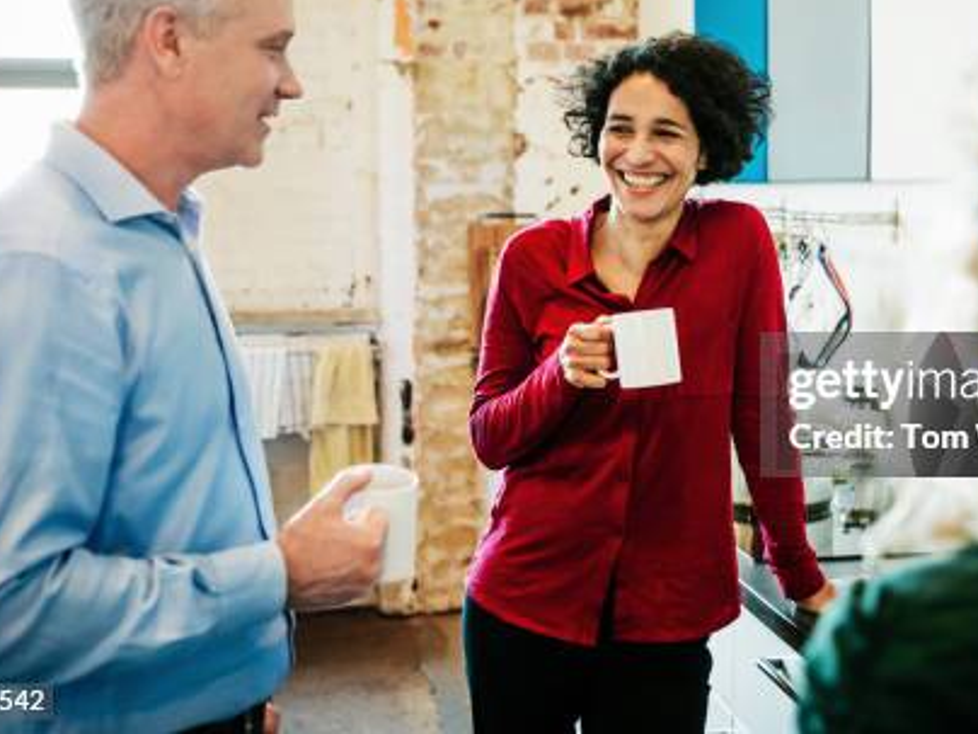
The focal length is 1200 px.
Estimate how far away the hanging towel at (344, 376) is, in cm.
378.3
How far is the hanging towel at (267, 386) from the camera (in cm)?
375.2
